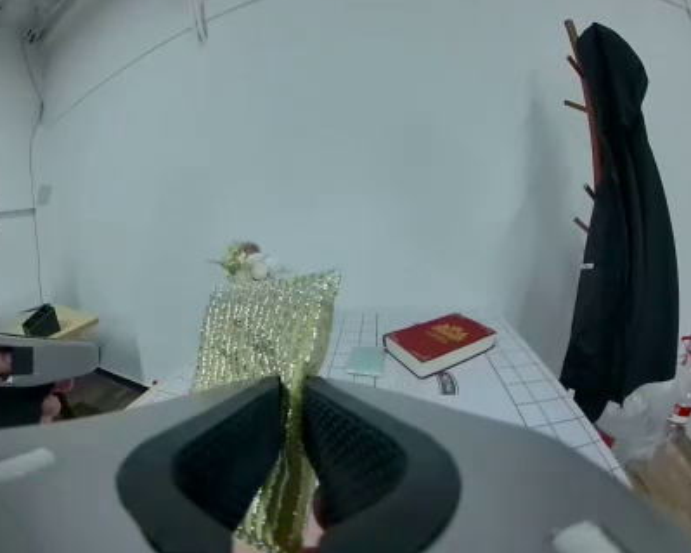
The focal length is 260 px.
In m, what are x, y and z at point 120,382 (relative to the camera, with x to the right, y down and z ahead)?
(-1.634, 0.853, 1.457)

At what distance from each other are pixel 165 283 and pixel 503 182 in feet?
5.134

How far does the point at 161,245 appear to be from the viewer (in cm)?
109.3

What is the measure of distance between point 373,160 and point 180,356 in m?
1.400

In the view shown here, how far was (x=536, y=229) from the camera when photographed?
2.857 feet

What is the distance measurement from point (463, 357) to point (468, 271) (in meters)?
0.388

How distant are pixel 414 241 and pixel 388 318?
28.7 cm

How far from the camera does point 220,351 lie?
112 mm

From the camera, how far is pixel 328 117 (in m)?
0.851

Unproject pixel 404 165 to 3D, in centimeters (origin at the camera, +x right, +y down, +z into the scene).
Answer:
(21.6, -38.2, 87.2)

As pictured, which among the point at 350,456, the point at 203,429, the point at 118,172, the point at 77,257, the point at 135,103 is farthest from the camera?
the point at 77,257

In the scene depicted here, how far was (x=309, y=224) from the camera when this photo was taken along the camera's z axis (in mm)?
971

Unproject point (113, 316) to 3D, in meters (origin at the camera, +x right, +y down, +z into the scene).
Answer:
(-1.501, 0.305, 1.302)

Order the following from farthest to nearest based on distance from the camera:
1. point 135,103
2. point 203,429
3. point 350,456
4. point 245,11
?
1. point 135,103
2. point 245,11
3. point 350,456
4. point 203,429

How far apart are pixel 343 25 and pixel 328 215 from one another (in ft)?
2.460

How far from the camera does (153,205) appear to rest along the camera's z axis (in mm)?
1040

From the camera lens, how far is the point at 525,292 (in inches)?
36.75

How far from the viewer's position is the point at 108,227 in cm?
112.1

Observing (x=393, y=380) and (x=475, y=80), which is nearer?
(x=393, y=380)

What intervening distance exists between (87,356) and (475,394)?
661mm

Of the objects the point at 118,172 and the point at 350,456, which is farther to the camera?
the point at 118,172

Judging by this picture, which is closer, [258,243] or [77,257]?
[258,243]

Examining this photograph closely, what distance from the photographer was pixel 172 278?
3.723 feet
